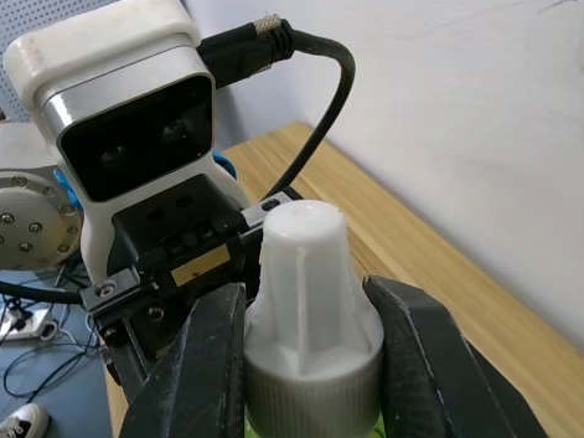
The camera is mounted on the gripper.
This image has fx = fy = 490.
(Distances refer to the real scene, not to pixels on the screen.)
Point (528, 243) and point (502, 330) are 6.0 centimeters apart.
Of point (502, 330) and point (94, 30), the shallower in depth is point (94, 30).
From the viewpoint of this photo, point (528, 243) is 32.1 centimeters away.
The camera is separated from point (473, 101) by 31.4 centimeters.
